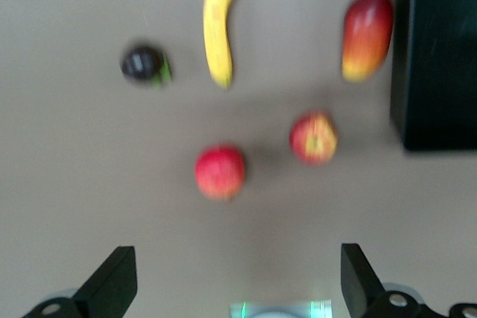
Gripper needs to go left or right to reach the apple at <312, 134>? Right
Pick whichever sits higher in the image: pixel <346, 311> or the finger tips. The finger tips
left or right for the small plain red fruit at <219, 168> Left
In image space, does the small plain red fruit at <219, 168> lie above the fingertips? Yes
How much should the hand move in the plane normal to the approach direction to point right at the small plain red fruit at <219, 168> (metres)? Left 0.054 m, down 0.038 m
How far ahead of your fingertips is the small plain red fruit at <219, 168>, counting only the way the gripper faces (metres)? Approx. 0.344 m
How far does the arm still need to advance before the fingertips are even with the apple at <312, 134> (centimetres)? Approx. 32.6 cm
